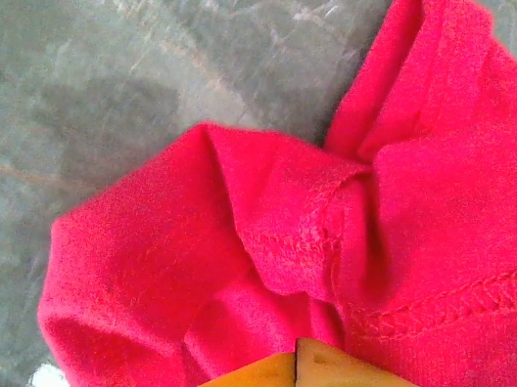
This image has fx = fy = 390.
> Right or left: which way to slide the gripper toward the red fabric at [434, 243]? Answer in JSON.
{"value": "right"}
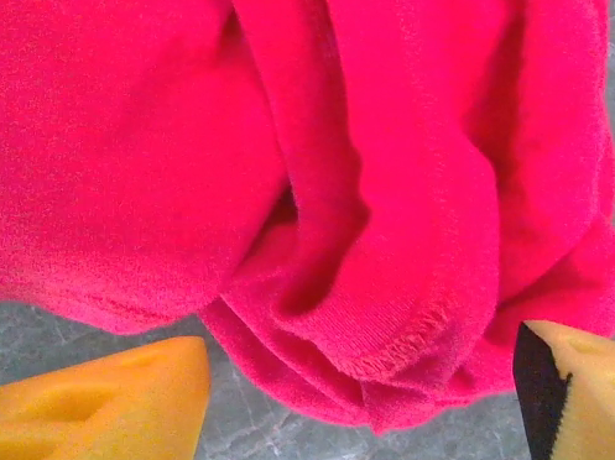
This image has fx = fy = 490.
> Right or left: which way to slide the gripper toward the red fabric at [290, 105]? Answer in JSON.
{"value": "left"}
